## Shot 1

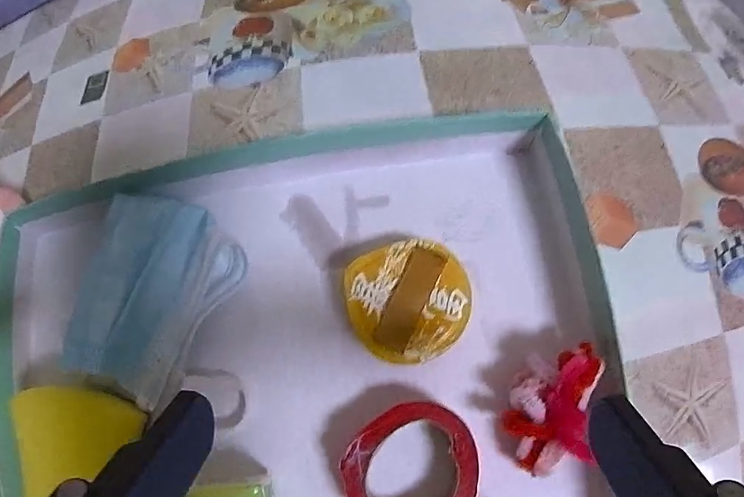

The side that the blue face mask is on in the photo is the left.
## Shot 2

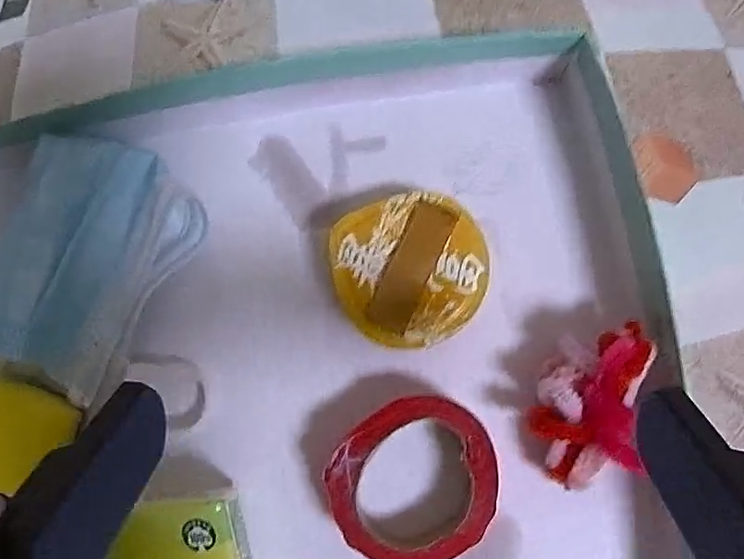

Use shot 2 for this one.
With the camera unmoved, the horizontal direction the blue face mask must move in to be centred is right.
